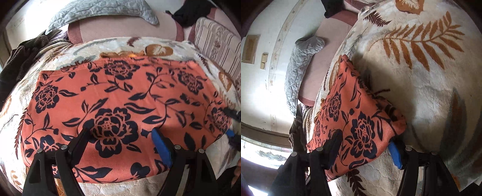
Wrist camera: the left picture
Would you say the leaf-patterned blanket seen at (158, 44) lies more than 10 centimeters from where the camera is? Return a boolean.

True

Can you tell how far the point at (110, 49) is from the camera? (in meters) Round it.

0.30 meters

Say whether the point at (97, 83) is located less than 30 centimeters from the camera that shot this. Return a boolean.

True

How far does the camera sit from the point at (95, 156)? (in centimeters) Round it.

10 centimeters

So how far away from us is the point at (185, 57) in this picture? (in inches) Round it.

11 inches

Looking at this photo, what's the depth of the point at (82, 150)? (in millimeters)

83 millimeters

